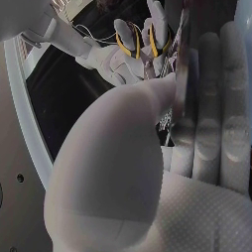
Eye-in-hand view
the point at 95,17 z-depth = 1.37 meters
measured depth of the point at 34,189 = 1.26 meters
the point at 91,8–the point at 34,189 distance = 1.80 meters
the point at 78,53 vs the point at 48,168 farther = the point at 48,168
